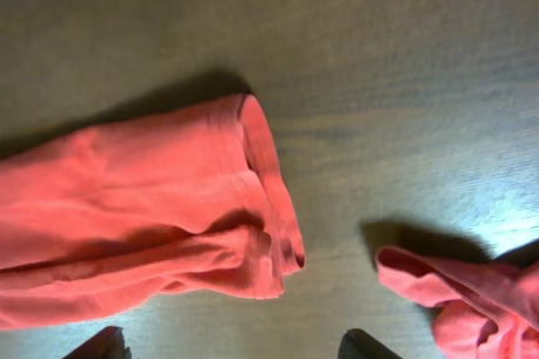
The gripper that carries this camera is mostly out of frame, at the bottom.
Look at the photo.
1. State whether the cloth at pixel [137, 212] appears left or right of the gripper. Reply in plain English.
Left, that's it.
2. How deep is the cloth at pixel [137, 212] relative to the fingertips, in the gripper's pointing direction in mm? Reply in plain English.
Approx. 153 mm.
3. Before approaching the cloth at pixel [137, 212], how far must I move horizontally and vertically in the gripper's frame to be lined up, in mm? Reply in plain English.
Move 63 mm left and 35 mm down.
